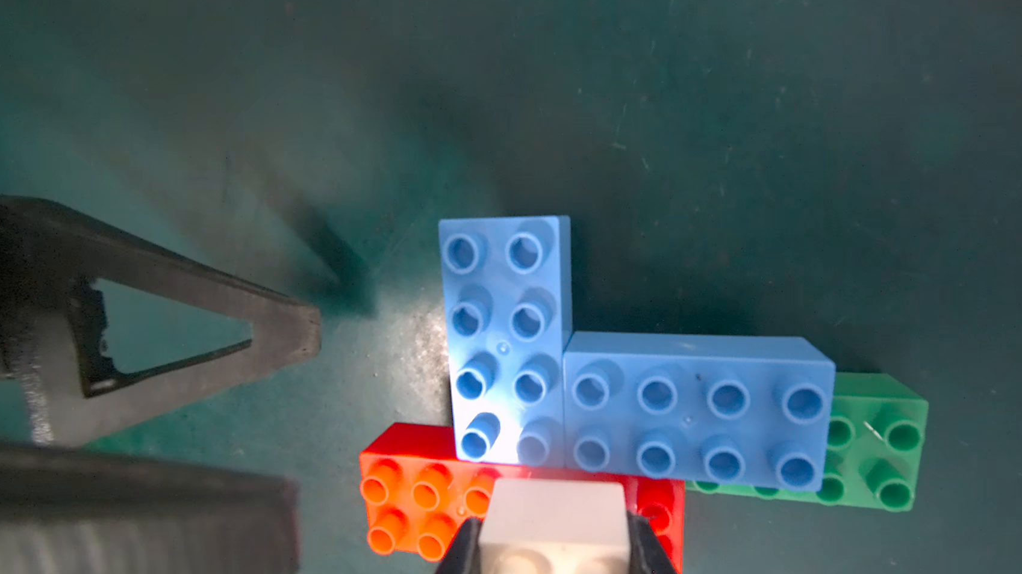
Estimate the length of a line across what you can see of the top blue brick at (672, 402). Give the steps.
Actual size ≈ 6.3 cm
Opposite edges: (566, 393), (829, 416)
Size in the image = sqrt((829 - 566)^2 + (416 - 393)^2) = 264 px
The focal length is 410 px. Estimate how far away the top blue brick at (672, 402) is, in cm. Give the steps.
Depth = focal length * actual size / size in the image = 410 * 6.3 / 264 = 9.8 cm
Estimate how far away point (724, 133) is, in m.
0.13
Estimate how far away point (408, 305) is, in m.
0.16
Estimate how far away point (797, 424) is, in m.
0.10
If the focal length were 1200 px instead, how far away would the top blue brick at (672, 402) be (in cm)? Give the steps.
Depth = focal length * actual size / size in the image = 1200 * 6.3 / 264 = 28.6 cm
